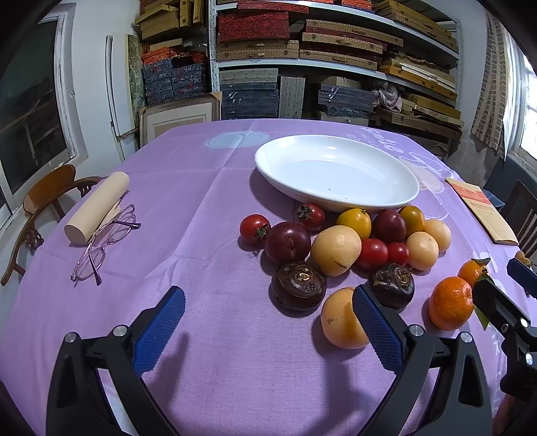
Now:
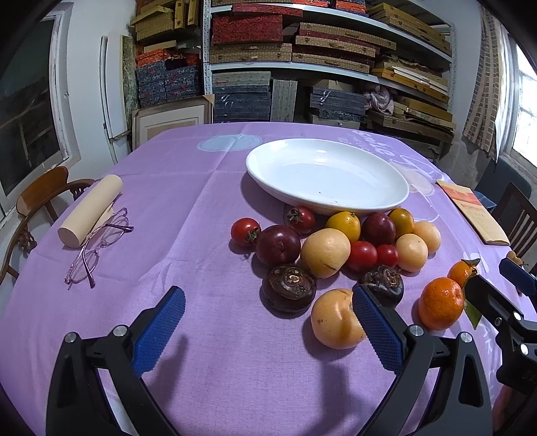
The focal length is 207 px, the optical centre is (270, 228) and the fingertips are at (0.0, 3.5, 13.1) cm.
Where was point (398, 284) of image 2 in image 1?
[409, 283]
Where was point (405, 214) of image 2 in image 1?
[415, 212]
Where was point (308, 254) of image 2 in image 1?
[318, 251]
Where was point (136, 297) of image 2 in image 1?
[141, 295]
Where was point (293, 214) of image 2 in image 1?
[303, 211]
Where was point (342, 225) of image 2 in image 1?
[352, 222]
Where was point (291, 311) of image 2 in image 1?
[300, 310]
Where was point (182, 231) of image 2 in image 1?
[189, 228]
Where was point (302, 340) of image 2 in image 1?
[311, 340]
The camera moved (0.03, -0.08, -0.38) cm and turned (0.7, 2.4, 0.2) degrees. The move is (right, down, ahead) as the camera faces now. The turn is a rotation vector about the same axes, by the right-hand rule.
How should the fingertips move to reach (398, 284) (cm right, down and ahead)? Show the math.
Match in image 1: (409, 283)
Lens distortion: too large to triangulate
Estimated depth ≈ 15.1 cm
Right of the camera ≈ 11.2 cm
Down from the camera ≈ 4.9 cm
Offset = (right, down, depth) − fingertips = (11.2, 4.9, 15.1) − (0.0, 3.5, 13.1) = (11.2, 1.4, 2.0) cm
If I closed now, would that point be between the fingertips? no
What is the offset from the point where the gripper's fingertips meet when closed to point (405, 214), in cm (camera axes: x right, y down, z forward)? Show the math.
Match in image 1: (415, 212)
Lens distortion: too large to triangulate
Estimated depth ≈ 20.6 cm
Right of the camera ≈ 16.0 cm
Down from the camera ≈ -1.7 cm
Offset = (right, down, depth) − fingertips = (16.0, -1.7, 20.6) − (0.0, 3.5, 13.1) = (16.0, -5.2, 7.5) cm
If I closed now, would that point be between the fingertips? no
